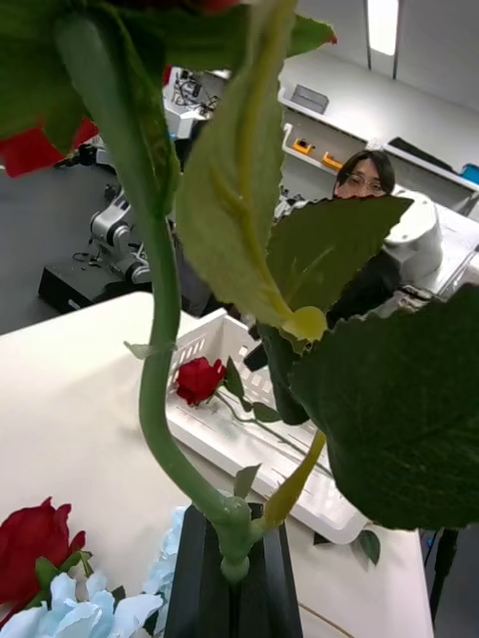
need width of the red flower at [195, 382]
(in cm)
approx. 8.8 centimeters

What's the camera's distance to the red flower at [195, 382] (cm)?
approx. 63.4 centimeters

